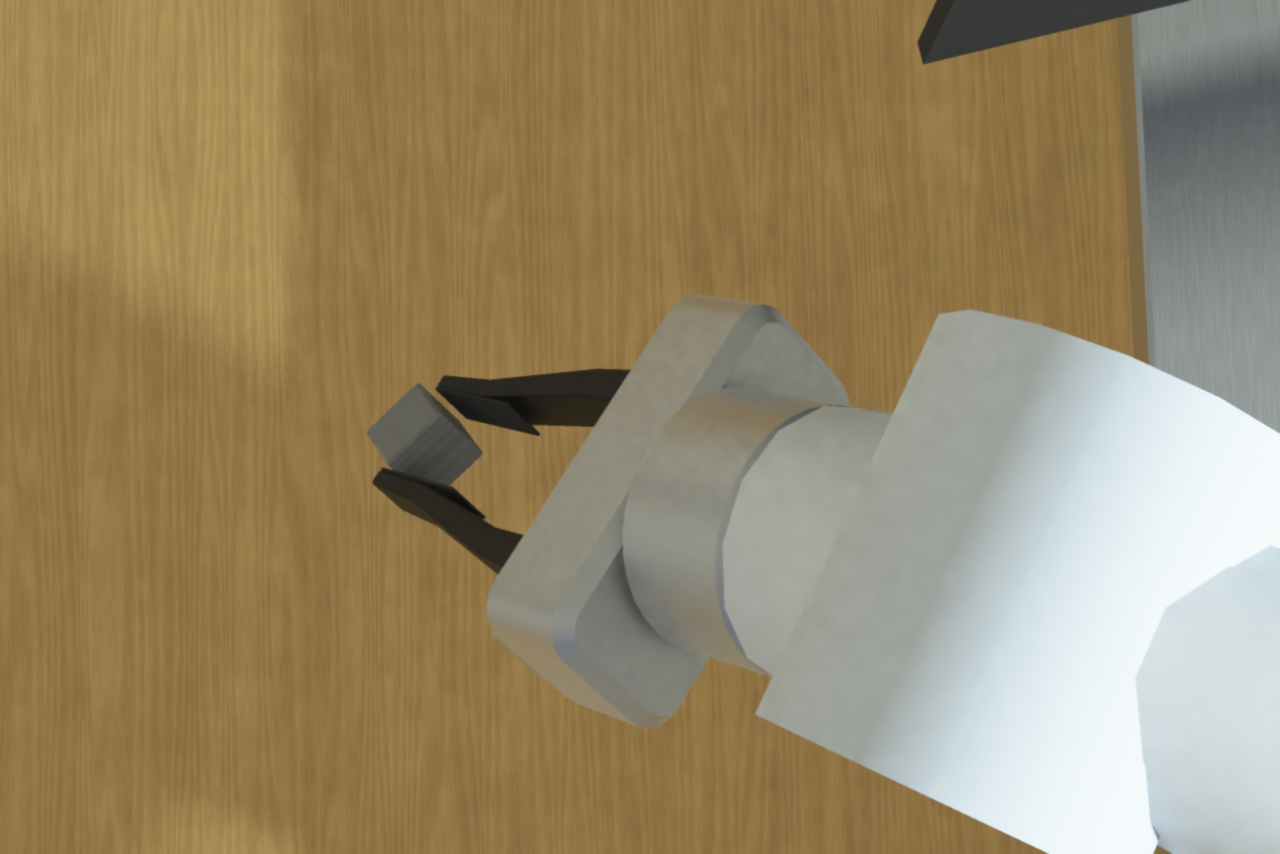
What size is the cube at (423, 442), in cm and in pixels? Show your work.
True size ≈ 3.1 cm
Edge pixels: (390, 408), (456, 477)
Size in the image = √((456 - 390)² + (477 - 408)²) = 95 px
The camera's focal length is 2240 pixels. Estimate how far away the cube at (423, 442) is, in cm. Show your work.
Depth = focal length · true size / size in the image = 2240 · 3.1 / 95 = 73.1 cm
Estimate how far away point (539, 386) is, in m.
0.690
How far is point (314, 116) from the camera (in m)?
1.541
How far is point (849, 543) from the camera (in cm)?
52.4
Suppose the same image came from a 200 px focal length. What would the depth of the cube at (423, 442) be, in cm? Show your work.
Depth = focal length · true size / size in the image = 200 · 3.1 / 95 = 6.5 cm
